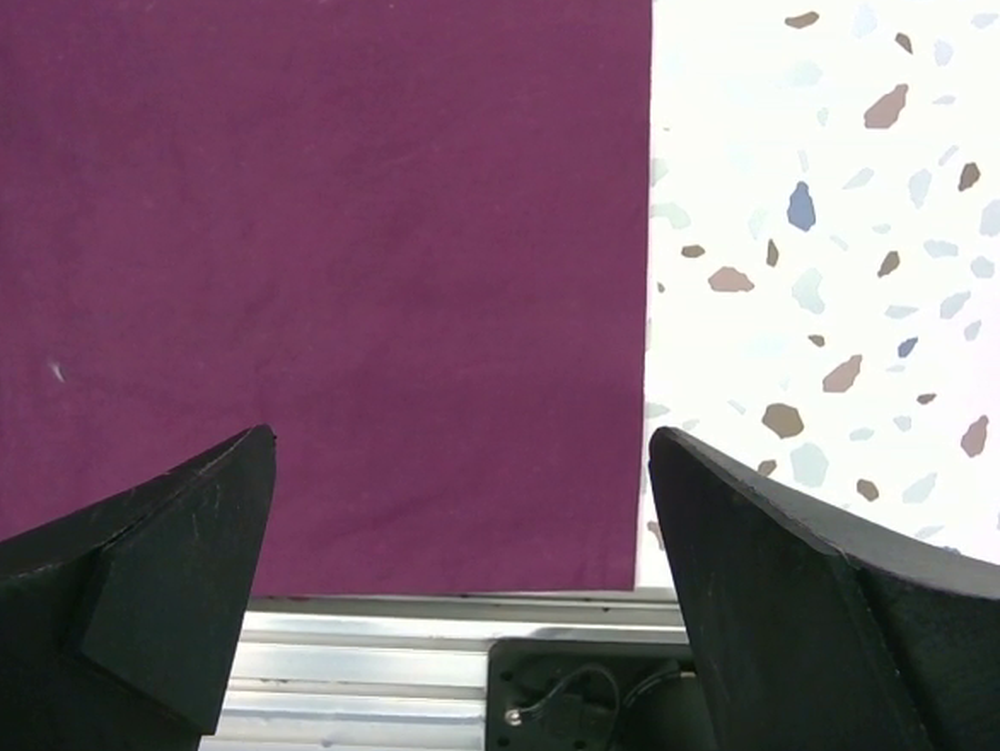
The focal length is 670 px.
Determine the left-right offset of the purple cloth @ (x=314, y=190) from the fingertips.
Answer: 6.6 cm to the left.
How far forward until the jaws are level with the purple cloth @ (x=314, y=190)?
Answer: 16.7 cm.
